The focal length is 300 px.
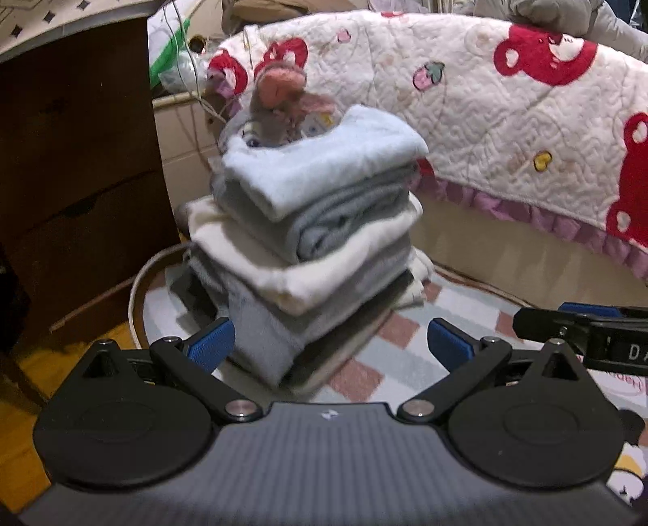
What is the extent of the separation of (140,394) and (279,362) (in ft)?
0.900

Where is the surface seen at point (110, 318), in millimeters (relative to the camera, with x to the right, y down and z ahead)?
(-442, 138, 490)

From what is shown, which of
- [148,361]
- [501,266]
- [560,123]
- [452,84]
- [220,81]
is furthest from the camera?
[220,81]

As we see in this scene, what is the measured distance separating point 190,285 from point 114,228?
0.186 metres

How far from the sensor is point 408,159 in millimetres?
393

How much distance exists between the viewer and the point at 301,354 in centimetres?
35.9

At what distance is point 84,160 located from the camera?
13.93 inches

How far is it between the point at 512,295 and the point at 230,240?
591 millimetres

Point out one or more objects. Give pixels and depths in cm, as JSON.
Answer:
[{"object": "light blue garment", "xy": [324, 161], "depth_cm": 32.1}, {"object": "grey plush rabbit", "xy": [280, 105], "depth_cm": 59.9}, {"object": "checked rug", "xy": [405, 347], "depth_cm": 49.0}, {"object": "dark wooden cabinet", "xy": [81, 182], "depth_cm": 36.4}, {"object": "white quilted bedspread", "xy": [506, 121], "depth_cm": 44.9}]

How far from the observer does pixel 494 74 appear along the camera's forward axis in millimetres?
439

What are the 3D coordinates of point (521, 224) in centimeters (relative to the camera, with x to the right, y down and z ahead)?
(39.0, -5.3, 51.7)

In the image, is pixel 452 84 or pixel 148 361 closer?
pixel 148 361

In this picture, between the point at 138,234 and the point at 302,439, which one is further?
the point at 138,234

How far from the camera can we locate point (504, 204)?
507mm

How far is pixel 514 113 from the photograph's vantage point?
432mm

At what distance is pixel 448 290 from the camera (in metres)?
0.610

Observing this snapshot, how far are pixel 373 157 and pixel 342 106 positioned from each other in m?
0.382

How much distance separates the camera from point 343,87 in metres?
0.641
